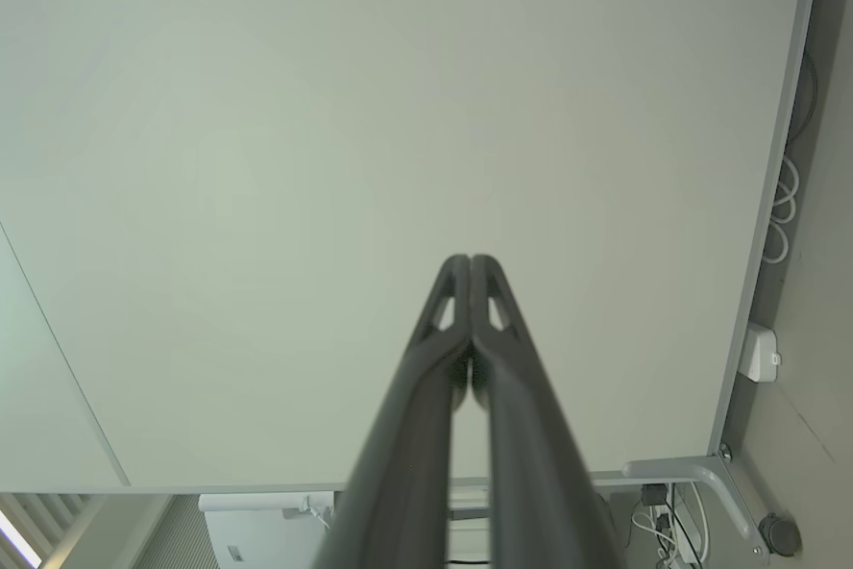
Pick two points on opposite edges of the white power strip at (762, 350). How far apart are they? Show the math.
Actual size ≈ 9.8 cm
Edges: (756, 382), (767, 327)
Apparent size = √((767 - 756)² + (382 - 327)²) = 56 px
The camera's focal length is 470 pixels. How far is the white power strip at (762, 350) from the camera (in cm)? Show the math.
Distance from the camera = focal length × actual size / apparent size = 470 × 9.8 / 56 = 82.2 cm
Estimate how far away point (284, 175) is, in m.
0.66
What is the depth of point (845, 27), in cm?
60.1
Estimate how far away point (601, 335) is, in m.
0.78
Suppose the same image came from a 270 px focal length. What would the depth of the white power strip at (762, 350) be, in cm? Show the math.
Distance from the camera = focal length × actual size / apparent size = 270 × 9.8 / 56 = 47.2 cm
